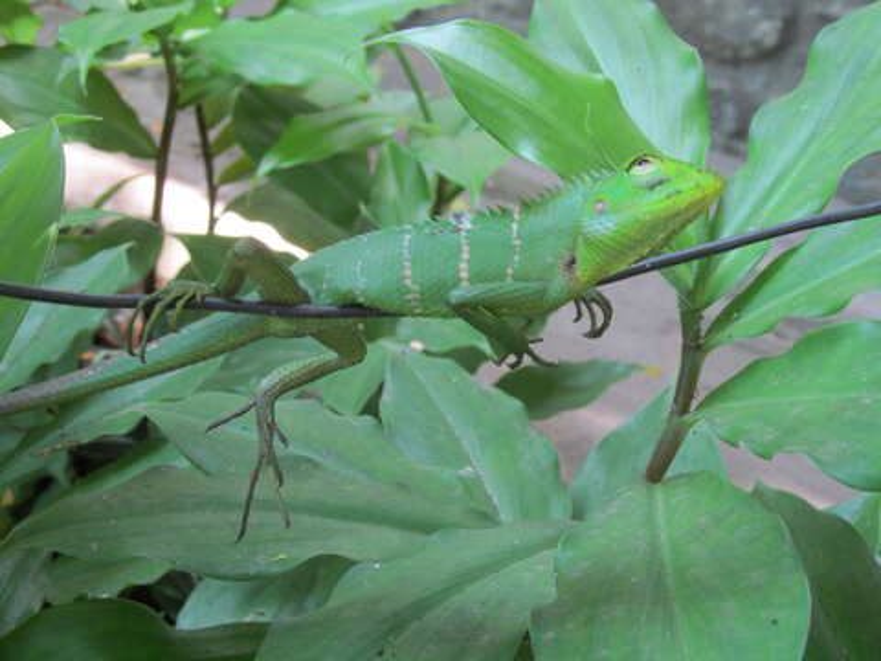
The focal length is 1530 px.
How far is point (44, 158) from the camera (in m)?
0.309
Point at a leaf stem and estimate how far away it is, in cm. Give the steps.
Position in the image: (166, 127)
Opposite edges: (158, 224), (167, 39)
Size in the image = √((167 − 158)² + (224 − 39)²) = 185 px
Real size ≈ 5.9 cm
Depth = focal length × real size ÷ size in the image = 1530 × 5.9 ÷ 185 = 48.8 cm
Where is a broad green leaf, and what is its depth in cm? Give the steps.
Position in the image: (307, 441)
Opposite edges: (145, 412), (487, 504)
Size in the image = √((487 − 145)² + (504 − 412)²) = 354 px
Real size ≈ 8.6 cm
Depth = focal length × real size ÷ size in the image = 1530 × 8.6 ÷ 354 = 37.2 cm
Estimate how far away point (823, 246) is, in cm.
34.2
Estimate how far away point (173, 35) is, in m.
0.476
